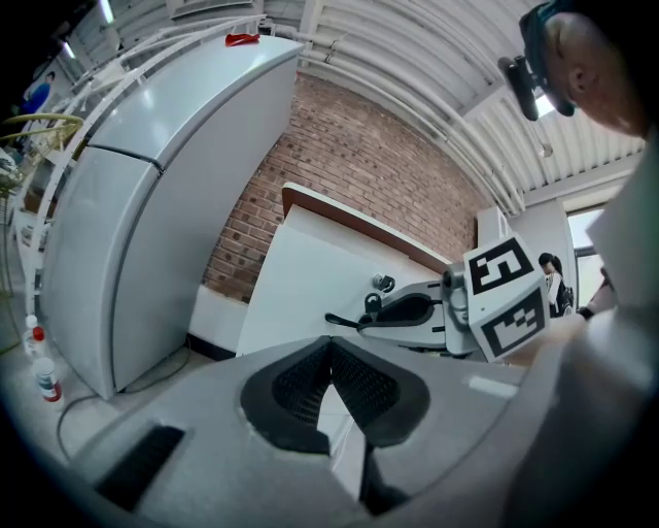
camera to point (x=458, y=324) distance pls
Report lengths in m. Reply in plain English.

Close to 0.116 m.

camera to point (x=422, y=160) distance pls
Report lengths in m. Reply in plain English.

Close to 1.285 m.

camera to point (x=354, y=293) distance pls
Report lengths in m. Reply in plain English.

Close to 0.206 m.

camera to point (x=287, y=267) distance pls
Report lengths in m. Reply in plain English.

Close to 0.189 m.

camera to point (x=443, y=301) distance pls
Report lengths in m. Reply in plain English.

Close to 0.143 m.

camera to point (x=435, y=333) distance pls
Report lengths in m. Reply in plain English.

Close to 0.125 m.

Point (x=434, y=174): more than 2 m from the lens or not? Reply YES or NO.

NO

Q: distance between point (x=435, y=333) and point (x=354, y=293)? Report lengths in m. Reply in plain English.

0.109 m

